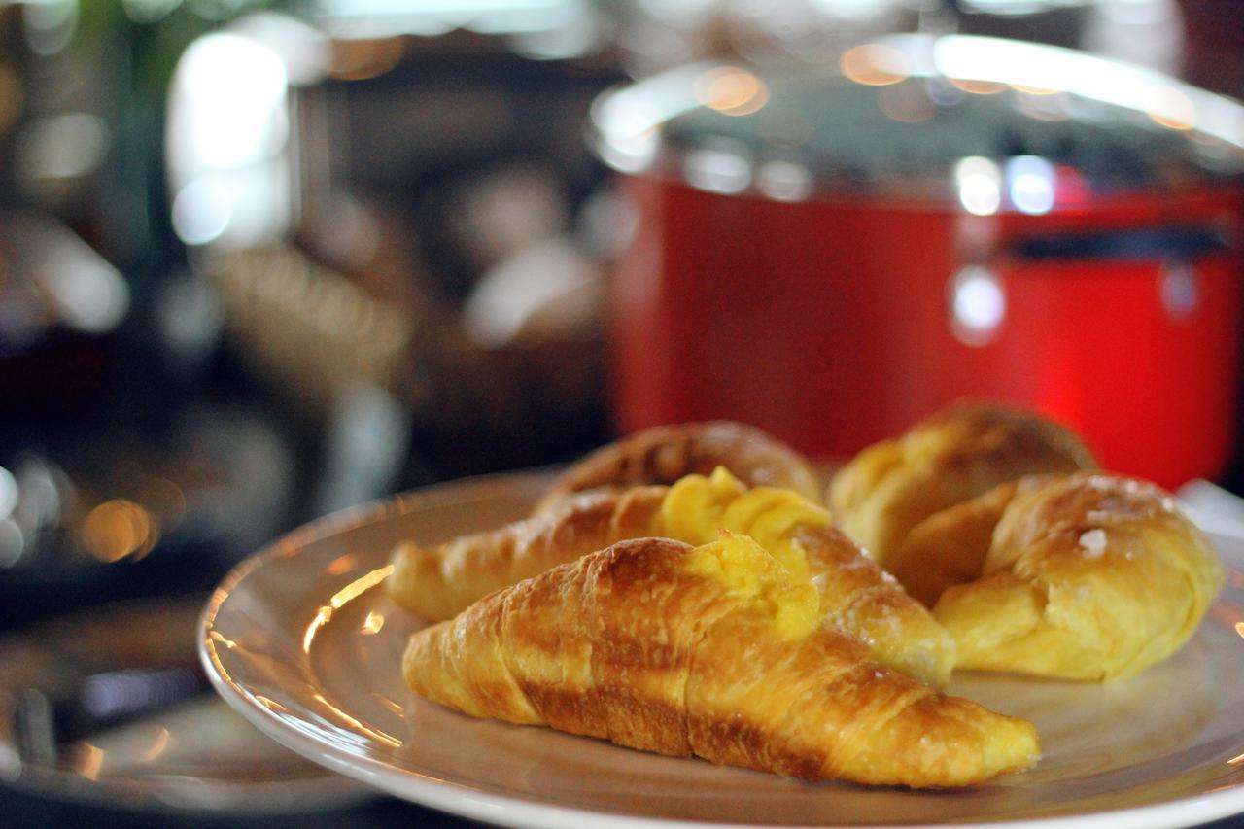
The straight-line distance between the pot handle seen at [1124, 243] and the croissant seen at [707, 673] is 39.7 cm.
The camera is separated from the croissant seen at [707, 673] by 49.9 cm.
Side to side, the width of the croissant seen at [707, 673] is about 5.0 cm.
